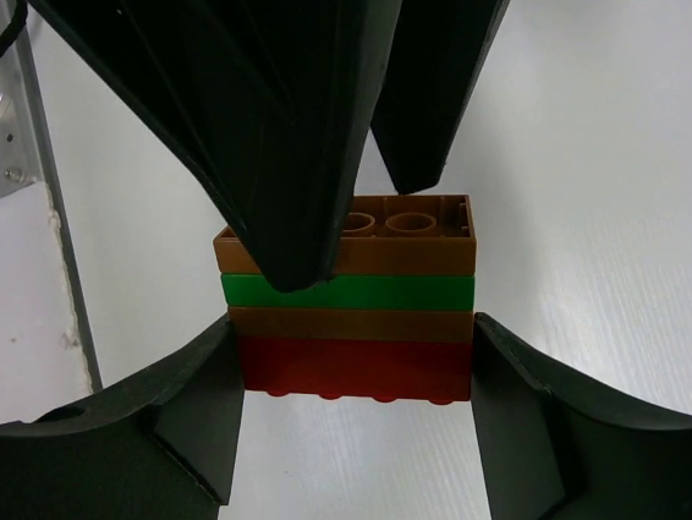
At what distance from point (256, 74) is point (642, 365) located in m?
0.272

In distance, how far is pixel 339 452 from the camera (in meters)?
0.304

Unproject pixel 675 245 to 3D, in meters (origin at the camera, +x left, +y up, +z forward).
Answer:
(-0.181, 0.008, 0.255)

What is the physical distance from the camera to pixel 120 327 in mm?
351

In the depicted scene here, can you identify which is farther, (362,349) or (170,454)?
(362,349)

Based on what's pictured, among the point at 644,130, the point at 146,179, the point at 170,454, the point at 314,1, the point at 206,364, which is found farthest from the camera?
the point at 146,179

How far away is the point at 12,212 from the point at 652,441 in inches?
17.17

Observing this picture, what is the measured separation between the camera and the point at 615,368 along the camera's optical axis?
10.29 inches

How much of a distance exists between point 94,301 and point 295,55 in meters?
0.347

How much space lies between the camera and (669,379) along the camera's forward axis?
25.4cm

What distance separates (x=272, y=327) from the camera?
12.6 centimetres

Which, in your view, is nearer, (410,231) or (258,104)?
(258,104)

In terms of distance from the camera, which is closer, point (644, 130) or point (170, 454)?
point (170, 454)

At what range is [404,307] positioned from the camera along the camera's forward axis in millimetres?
117

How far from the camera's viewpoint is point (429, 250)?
109 millimetres

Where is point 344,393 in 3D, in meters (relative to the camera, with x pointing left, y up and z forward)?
(0.000, -0.037, 0.133)

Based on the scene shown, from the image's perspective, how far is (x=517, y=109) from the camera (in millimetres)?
280

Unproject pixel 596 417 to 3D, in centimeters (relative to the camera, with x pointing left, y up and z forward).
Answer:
(-3.6, -2.3, 6.8)

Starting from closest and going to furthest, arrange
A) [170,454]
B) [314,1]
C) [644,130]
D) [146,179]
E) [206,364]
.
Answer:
[314,1] → [170,454] → [206,364] → [644,130] → [146,179]

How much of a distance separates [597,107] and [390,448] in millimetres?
236

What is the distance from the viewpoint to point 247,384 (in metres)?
0.137

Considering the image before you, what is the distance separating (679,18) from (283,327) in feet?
0.938

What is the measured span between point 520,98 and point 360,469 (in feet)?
0.807
